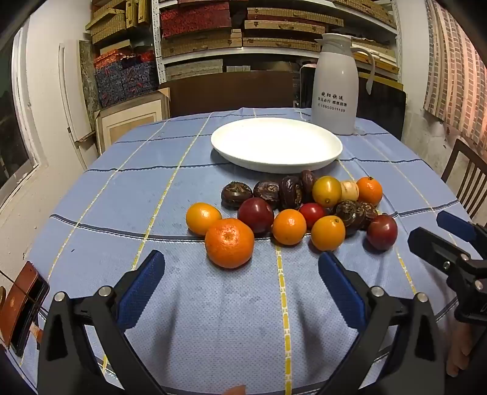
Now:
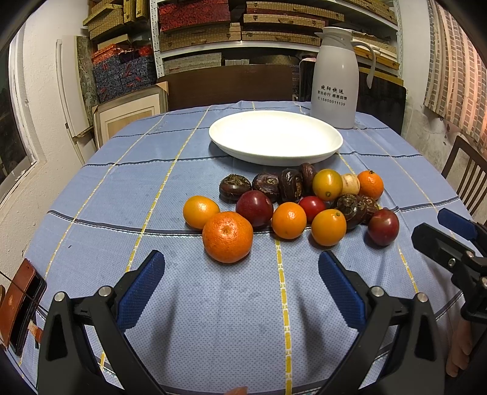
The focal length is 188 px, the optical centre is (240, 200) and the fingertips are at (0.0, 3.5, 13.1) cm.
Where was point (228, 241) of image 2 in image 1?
[230, 247]
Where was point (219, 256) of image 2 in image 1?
[220, 262]
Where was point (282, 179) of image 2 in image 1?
[283, 187]
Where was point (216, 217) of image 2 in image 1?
[218, 223]
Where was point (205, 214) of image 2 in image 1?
[207, 221]
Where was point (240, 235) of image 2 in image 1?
[241, 241]
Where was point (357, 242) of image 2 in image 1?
[356, 247]
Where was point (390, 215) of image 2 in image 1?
[388, 221]
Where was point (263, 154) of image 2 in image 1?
[264, 162]
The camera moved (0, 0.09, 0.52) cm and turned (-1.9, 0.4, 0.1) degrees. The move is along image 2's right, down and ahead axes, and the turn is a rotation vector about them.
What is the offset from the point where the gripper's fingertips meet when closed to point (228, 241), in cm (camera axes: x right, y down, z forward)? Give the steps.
In image 1: (230, 247)
Lens distortion: small
With the camera's turn undone = (230, 247) rotated by (1.9, -0.4, -0.1) degrees = (229, 240)
Disparity in x = 229 - 228 = 1 px, too small to triangulate
Depth ≈ 15.1 cm
Right of the camera = (x - centre x) * depth / focal length = (228 - 240) * 15.1 / 188 = -1.0 cm
Down from the camera = (y - centre y) * depth / focal length = (241 - 200) * 15.1 / 188 = 3.3 cm
From the fingertips = (right, down, depth) - fingertips = (-1.0, 3.3, 15.1) - (0.0, 3.5, 13.1) = (-1.0, -0.2, 2.0) cm
If I closed now, would that point be between the fingertips? no
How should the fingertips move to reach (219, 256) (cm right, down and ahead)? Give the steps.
In image 1: (220, 262)
Lens distortion: small
With the camera's turn undone = (220, 262) rotated by (1.9, -0.4, -0.1) degrees = (219, 255)
Disparity in y = 255 - 256 = -1 px, too small to triangulate
Depth ≈ 15.5 cm
Right of the camera ≈ -1.8 cm
Down from the camera ≈ 4.9 cm
From the fingertips = (right, down, depth) - fingertips = (-1.8, 4.9, 15.5) - (0.0, 3.5, 13.1) = (-1.8, 1.4, 2.4) cm
If I closed now, would that point be between the fingertips? no
